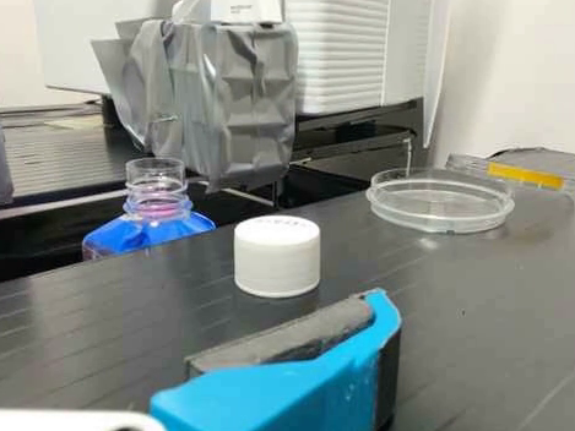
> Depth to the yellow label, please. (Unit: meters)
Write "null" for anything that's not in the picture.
0.407
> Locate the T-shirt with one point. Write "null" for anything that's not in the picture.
null
